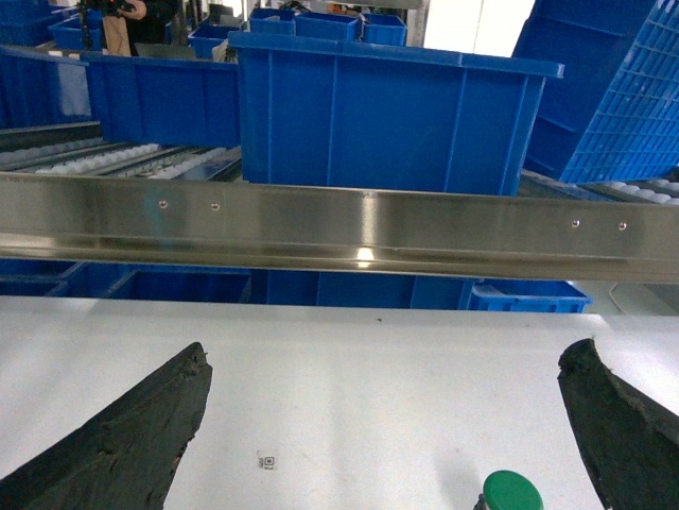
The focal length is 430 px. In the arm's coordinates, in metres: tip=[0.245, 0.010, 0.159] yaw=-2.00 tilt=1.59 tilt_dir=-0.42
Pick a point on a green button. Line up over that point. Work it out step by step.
Green button: at (511, 492)
Going straight down, the gripper lands: below the image
Gap right in the image ~ 0.108 m
Gap up in the image ~ 0.095 m
Image right, in the arm's axes = (cos(yaw), sin(yaw)) = (cos(-2.00), sin(-2.00)) = (-0.416, -0.909)
Image up, in the arm's axes = (-sin(yaw), cos(yaw)) = (0.909, -0.416)
Move = gap right * image right + gap up * image up = 0.108 * (-0.416, -0.909) + 0.095 * (0.909, -0.416) = (0.041, -0.138) m
New position = tip + move = (0.245, 0.010) + (0.041, -0.138) = (0.286, -0.128) m
Length of the move = sqrt(0.041**2 + (-0.138)**2) = 0.144 m
Already lined up (within 0.02 m)? 0.144 >= 0.02, so no
